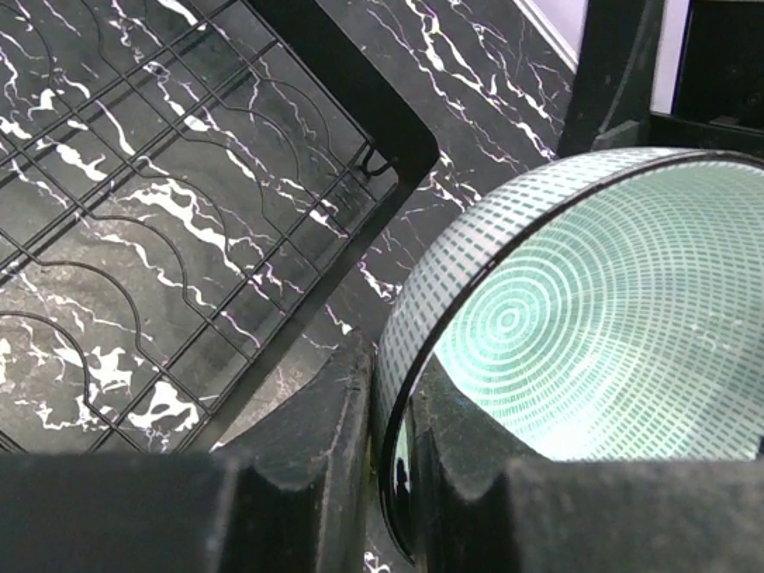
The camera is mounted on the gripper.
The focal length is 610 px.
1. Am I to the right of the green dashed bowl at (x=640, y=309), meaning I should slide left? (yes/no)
No.
